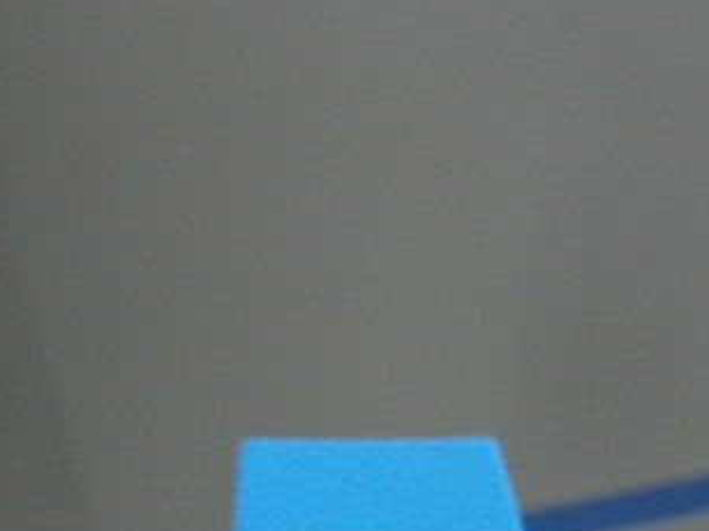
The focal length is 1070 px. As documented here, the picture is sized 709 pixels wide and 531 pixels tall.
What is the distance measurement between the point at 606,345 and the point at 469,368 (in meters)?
0.035

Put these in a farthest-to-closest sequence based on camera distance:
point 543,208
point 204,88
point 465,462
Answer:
point 543,208, point 204,88, point 465,462

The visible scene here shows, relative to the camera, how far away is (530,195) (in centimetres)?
25.9

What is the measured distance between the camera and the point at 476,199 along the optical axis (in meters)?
0.257

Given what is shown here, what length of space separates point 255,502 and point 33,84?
0.449 ft

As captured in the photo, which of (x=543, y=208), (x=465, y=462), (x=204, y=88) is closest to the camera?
(x=465, y=462)

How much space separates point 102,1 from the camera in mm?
232

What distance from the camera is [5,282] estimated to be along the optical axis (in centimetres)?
24.2

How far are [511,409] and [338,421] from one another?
43 mm

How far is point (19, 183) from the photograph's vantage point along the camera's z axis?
0.778 feet

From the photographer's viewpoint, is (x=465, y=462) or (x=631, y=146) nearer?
(x=465, y=462)

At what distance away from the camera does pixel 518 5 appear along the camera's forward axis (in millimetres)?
250

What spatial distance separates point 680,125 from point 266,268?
4.14 inches

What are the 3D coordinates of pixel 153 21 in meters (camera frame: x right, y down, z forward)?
(-0.045, -0.054, 0.234)

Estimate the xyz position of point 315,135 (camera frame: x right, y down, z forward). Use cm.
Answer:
(-0.9, -3.0, 24.6)

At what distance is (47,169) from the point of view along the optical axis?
237mm

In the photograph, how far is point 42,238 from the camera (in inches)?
9.49

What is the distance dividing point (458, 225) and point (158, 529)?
10.3cm

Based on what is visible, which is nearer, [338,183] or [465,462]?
[465,462]

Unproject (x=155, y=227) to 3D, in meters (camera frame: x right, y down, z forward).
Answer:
(-0.046, -0.009, 0.245)

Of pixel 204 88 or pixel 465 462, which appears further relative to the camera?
pixel 204 88

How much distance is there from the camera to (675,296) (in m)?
0.271

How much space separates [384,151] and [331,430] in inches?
2.71
